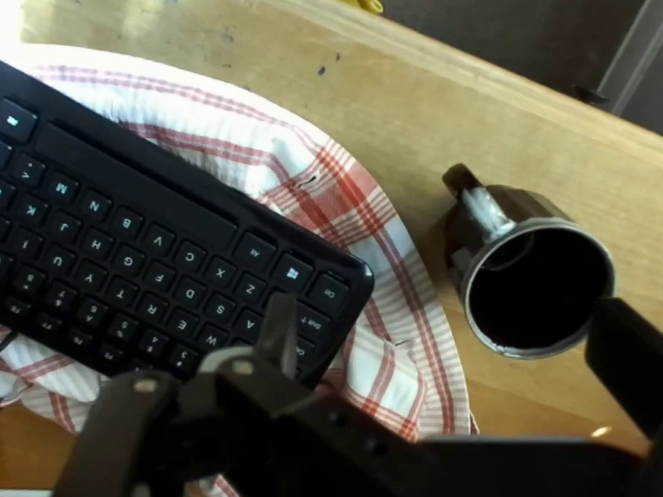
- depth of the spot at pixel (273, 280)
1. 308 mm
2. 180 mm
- 1.
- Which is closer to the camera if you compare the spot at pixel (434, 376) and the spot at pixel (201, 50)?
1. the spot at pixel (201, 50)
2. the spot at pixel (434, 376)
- 1.
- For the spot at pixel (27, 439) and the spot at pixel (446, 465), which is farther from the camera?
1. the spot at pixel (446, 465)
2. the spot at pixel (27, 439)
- 2.
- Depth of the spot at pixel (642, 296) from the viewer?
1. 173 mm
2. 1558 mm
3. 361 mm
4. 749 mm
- 3.
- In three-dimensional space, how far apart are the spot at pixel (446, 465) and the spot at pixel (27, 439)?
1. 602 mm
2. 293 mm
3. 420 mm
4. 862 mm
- 3.
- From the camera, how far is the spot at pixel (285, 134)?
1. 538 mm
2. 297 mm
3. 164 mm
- 2.
